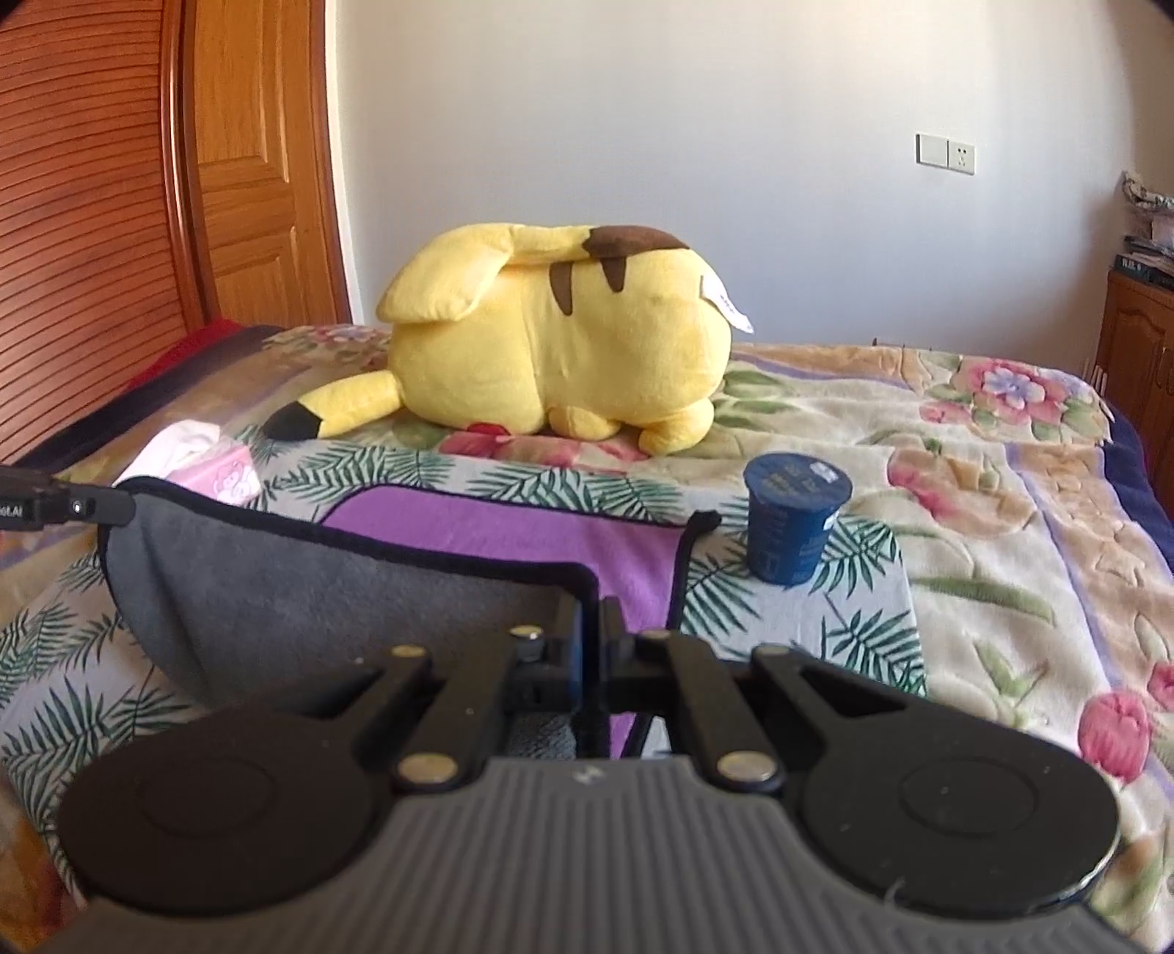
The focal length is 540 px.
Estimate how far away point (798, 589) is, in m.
0.312
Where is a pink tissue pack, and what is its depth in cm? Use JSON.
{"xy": [213, 463], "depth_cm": 37.6}
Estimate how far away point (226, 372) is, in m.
0.687
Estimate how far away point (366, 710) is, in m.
0.065
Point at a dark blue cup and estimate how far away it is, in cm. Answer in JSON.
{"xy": [795, 518], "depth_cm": 28.5}
